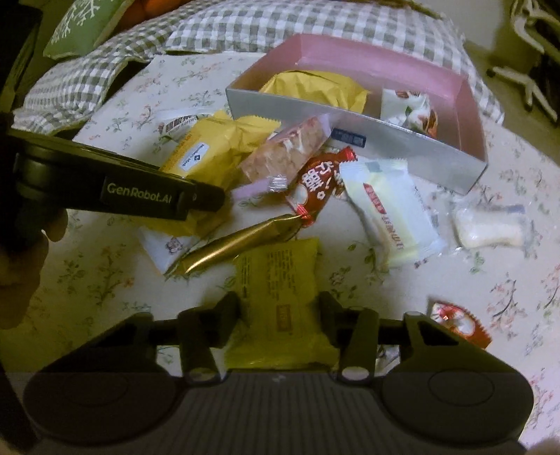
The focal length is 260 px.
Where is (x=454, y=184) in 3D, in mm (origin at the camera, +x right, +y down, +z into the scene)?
(162, -48, 194)

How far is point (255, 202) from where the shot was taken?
209mm

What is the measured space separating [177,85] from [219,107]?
0.109 m

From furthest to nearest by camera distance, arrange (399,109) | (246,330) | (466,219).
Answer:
1. (399,109)
2. (466,219)
3. (246,330)

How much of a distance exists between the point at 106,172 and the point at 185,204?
0.043m

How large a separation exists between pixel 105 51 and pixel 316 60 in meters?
0.398

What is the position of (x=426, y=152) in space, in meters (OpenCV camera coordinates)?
(0.124, -0.071, 0.184)

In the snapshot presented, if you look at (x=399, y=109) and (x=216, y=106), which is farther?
(x=216, y=106)

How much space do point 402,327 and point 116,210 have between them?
118 millimetres

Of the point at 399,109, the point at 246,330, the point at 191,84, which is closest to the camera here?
the point at 246,330

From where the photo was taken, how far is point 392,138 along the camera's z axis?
0.190 meters

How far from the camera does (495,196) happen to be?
19.7 cm

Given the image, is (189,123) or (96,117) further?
(96,117)

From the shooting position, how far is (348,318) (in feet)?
0.308

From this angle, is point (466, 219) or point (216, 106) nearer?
point (466, 219)

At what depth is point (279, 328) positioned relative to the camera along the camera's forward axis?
0.120m

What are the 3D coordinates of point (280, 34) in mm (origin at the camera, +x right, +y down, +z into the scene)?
(5, -319, 318)

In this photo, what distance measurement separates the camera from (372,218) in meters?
0.178

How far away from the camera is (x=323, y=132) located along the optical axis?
0.188m

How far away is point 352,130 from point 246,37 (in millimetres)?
296

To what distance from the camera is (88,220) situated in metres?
0.215

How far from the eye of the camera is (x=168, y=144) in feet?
0.838

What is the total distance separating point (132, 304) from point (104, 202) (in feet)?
0.384
